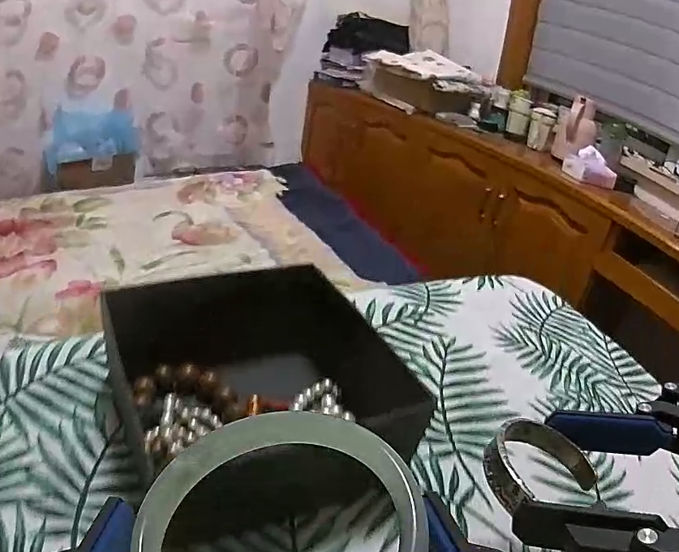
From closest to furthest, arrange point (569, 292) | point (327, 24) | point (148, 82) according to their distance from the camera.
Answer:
point (569, 292)
point (148, 82)
point (327, 24)

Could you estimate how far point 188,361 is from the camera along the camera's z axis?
0.914ft

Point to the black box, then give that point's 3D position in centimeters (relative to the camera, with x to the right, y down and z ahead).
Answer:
[268, 343], at (-4.4, 4.2, 30.4)

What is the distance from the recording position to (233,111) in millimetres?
2067

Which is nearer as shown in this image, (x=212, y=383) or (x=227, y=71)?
(x=212, y=383)

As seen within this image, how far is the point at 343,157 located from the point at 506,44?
86.3 centimetres

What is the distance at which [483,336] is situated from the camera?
38.3cm

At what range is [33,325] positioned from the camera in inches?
27.48

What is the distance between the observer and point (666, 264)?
119.5cm

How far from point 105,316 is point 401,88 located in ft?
5.83

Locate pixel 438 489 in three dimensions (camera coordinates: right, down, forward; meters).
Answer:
(0.054, 0.109, 0.241)

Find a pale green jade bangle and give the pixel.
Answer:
(279, 549)

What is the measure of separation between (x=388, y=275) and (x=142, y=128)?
137.6 cm

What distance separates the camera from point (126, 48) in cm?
173.1

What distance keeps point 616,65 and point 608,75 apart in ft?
0.18

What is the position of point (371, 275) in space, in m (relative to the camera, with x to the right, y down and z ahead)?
(0.069, -0.002, 1.062)

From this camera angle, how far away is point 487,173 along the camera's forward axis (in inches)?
60.28

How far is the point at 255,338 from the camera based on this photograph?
299mm

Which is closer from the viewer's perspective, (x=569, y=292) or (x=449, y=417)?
(x=449, y=417)
